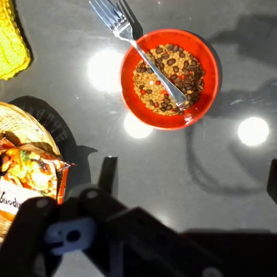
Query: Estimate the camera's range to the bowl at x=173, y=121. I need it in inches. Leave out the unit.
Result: 16.8
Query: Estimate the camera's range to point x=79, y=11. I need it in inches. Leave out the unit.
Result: 17.0
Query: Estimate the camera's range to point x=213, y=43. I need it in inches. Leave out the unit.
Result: 16.8
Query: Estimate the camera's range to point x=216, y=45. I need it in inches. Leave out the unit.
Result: 16.9
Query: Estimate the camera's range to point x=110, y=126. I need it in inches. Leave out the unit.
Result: 18.7
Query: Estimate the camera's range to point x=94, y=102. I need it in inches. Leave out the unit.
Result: 18.4
